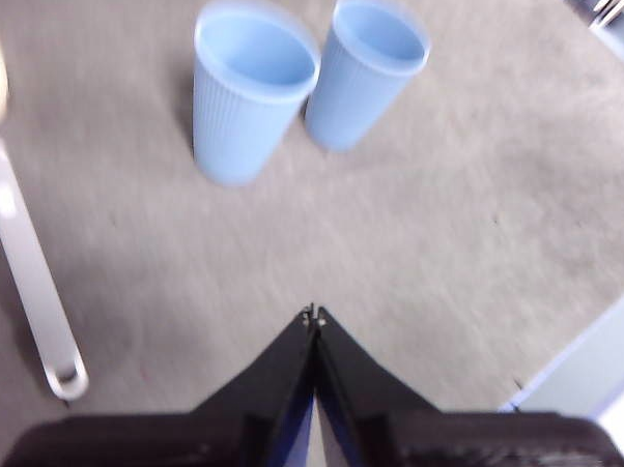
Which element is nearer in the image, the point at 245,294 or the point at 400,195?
the point at 245,294

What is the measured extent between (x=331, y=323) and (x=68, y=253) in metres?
0.243

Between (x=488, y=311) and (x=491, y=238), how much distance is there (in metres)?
0.079

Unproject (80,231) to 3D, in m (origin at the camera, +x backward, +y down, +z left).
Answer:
(-0.311, -0.001, 0.152)

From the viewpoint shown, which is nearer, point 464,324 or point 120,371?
point 120,371

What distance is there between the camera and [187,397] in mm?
282

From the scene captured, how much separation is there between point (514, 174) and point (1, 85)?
465mm

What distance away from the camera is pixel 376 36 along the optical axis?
38.4cm

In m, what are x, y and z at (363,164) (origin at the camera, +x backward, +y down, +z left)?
(-0.434, -0.064, -0.047)

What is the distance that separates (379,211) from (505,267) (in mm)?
127

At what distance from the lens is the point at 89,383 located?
0.879 ft

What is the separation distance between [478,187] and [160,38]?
1.099ft

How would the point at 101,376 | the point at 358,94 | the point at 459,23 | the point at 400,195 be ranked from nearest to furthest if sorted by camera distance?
1. the point at 101,376
2. the point at 358,94
3. the point at 400,195
4. the point at 459,23

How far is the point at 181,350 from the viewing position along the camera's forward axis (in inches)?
11.58

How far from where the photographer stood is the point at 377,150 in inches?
17.73

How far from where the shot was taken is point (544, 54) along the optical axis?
677 millimetres

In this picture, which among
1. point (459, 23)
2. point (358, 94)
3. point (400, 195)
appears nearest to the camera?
point (358, 94)

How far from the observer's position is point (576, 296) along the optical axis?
1.435 ft

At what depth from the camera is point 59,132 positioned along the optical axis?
0.344m

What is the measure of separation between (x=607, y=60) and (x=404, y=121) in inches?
18.95

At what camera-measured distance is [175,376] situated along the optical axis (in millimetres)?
286

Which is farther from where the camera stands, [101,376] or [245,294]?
[245,294]

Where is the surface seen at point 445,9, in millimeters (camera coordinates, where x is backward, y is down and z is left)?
(-643, -306, -182)
